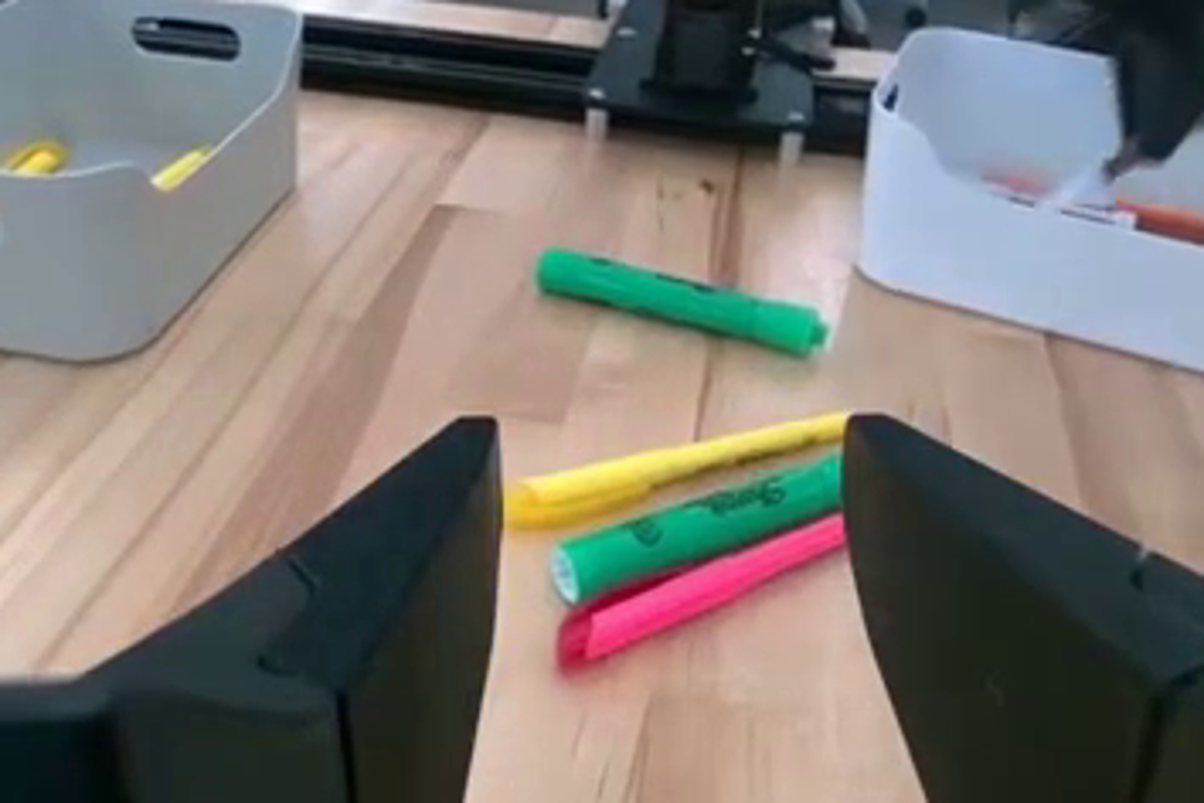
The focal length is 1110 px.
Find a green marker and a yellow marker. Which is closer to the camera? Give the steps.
Green marker: pixel (712, 307), depth ≈ 44.5 cm
Yellow marker: pixel (566, 495), depth ≈ 35.6 cm
Depths: 35.6 < 44.5
Closer to the camera: yellow marker
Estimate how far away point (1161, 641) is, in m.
0.062
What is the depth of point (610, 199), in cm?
54.9
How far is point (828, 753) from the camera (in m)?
0.286
